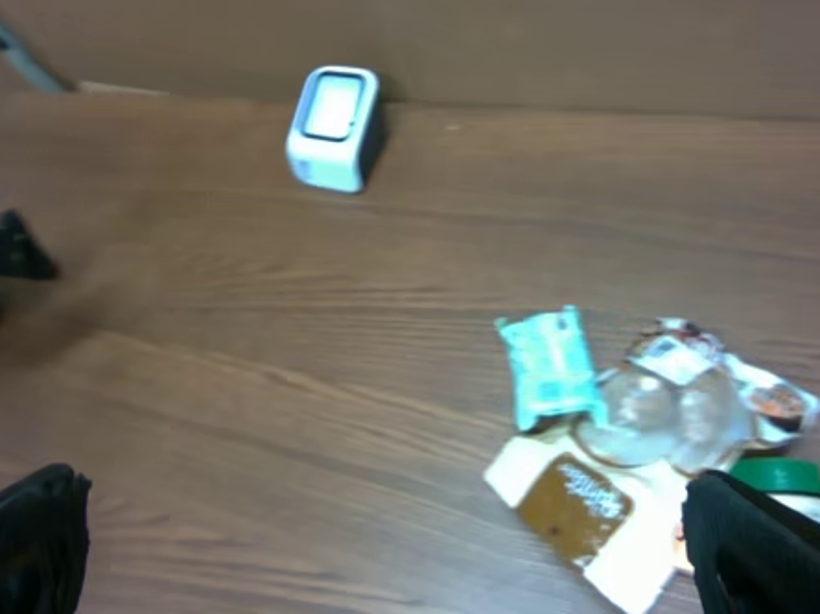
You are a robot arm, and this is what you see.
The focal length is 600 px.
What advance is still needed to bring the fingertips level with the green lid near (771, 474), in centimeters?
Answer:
25.0cm
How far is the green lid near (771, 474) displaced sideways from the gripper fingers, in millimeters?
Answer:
right: 257mm
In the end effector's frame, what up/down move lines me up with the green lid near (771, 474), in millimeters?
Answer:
down: 224mm
